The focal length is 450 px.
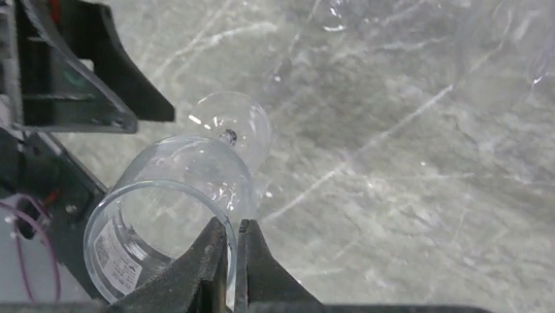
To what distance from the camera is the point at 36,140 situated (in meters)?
0.706

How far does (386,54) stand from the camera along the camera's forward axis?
498 millimetres

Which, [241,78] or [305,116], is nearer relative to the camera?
[305,116]

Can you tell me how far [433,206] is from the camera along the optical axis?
44.0cm

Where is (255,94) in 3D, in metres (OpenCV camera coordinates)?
(-0.029, -0.077, 0.561)

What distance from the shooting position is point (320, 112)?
516 mm

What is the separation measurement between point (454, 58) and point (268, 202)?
0.248 m

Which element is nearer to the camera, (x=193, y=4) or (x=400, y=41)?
(x=400, y=41)

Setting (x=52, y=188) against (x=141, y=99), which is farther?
(x=52, y=188)

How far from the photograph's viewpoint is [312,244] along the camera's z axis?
48.3cm

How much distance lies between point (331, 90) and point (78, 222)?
405 millimetres

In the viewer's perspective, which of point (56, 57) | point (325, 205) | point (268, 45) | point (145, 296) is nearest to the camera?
point (145, 296)

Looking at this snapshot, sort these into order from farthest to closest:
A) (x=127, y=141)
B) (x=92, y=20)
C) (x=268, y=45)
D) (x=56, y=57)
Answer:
(x=127, y=141) → (x=268, y=45) → (x=92, y=20) → (x=56, y=57)

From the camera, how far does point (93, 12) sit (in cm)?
37.7

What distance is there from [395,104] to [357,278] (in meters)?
0.185

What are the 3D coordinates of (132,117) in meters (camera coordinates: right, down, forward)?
(-0.102, -0.027, 0.309)

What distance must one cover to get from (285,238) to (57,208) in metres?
0.376

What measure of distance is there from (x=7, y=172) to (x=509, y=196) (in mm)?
592

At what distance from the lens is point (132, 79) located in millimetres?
381

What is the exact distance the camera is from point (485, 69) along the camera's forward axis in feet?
1.477

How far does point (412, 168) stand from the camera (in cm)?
45.7

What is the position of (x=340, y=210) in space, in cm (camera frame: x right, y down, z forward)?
(6.6, 5.8, 47.8)

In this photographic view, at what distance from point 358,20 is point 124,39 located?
0.373 metres
